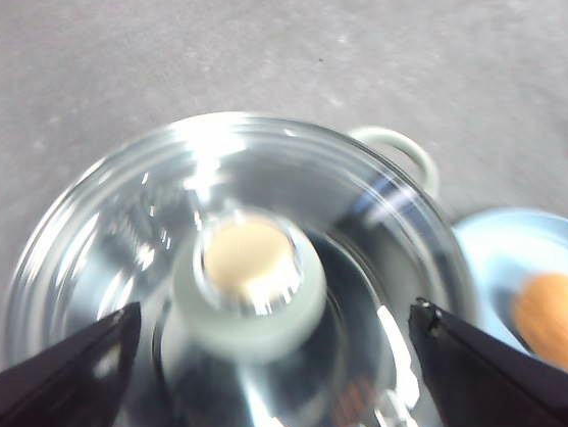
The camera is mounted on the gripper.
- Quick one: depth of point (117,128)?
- 450 mm
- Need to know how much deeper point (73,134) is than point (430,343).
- 323 mm
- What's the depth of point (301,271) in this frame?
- 199 mm
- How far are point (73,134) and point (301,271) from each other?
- 337 mm
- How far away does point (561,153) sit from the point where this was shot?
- 465 mm
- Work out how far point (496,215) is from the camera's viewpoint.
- 404 mm
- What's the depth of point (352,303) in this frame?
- 317 mm
